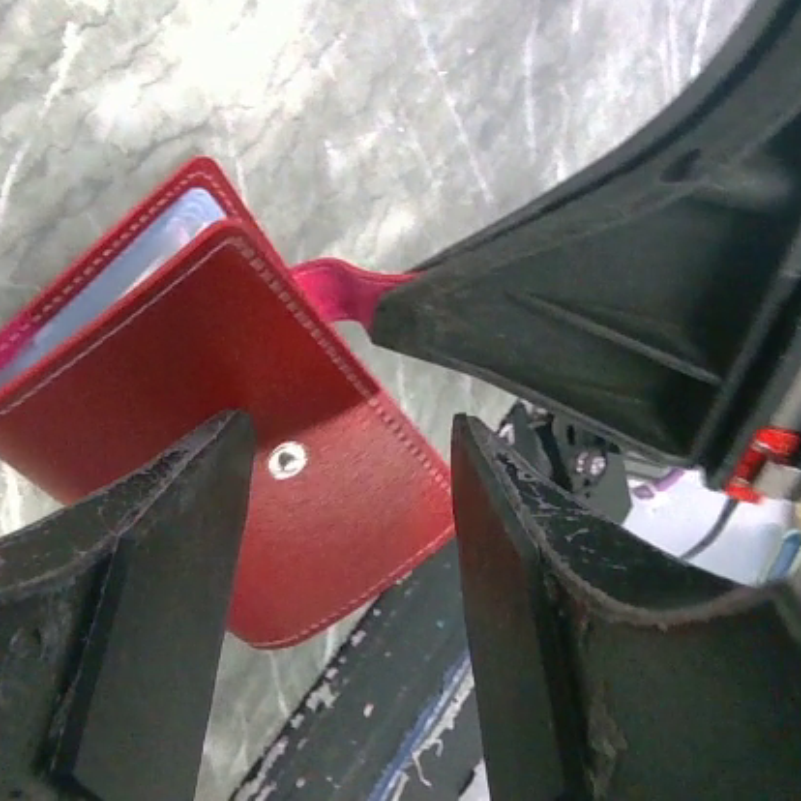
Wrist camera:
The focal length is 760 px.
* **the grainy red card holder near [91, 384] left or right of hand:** left
